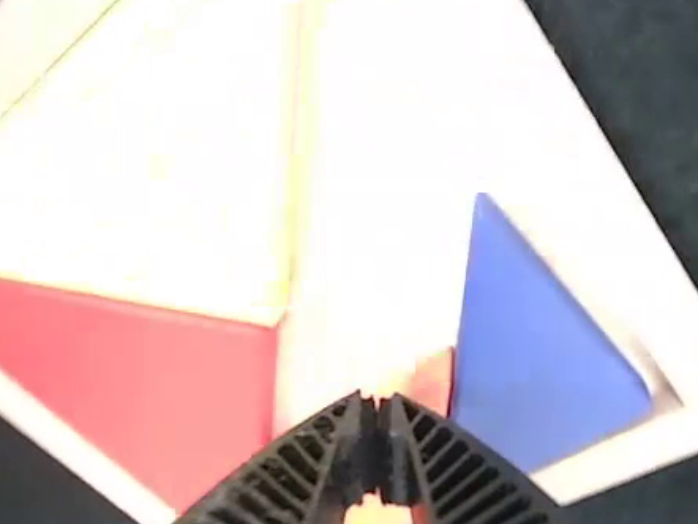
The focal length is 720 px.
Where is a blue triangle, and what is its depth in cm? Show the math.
Location: (542, 382)
Edges: (453, 396), (572, 296)
Size in the image = √((572 − 453)² + (396 − 296)²) = 155 px
Real size ≈ 3.1 cm
Distance = focal length × real size ÷ size in the image = 720 × 3.1 ÷ 155 = 14.4 cm
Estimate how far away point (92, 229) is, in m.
0.128
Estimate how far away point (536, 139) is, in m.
0.113
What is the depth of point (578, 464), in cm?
14.5
